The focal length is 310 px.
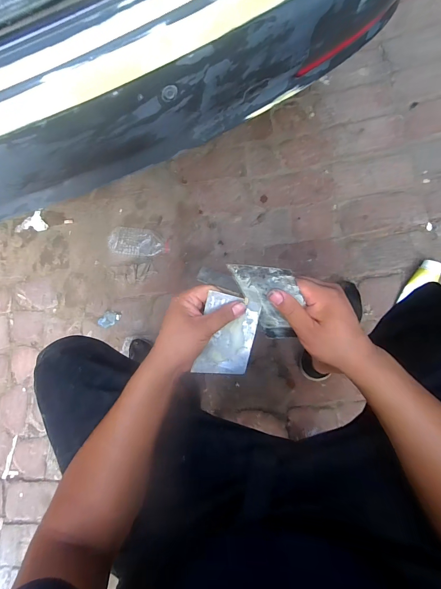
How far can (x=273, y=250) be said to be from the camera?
3.185ft

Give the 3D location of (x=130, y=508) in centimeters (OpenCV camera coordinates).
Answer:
(-11.5, 26.6, 38.5)

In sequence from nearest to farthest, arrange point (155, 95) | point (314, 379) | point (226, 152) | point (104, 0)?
point (104, 0) → point (155, 95) → point (314, 379) → point (226, 152)

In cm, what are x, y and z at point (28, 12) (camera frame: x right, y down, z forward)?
(-23.2, -33.9, 34.0)

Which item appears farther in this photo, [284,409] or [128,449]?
[284,409]

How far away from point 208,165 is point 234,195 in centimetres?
13.6

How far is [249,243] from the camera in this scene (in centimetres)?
99.2

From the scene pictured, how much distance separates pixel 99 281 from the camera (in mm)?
995

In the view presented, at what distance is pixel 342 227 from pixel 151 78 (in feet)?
2.424

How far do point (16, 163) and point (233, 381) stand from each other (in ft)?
2.488

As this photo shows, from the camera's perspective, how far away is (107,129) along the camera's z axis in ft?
1.511

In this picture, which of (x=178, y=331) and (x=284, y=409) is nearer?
(x=178, y=331)

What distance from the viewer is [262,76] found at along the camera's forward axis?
20.08 inches

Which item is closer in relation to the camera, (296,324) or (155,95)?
(296,324)

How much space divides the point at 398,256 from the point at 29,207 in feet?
3.211

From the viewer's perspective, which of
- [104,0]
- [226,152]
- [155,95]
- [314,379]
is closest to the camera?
[104,0]

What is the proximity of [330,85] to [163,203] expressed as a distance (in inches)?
25.93

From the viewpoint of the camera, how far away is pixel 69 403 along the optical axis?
422mm

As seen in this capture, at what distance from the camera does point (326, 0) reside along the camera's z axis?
1.439 feet

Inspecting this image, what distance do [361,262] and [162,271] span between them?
0.600 meters

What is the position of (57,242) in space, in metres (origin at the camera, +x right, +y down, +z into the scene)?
(-0.571, -0.183, 1.022)

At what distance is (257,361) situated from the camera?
3.028ft

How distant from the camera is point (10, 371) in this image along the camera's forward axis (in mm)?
958
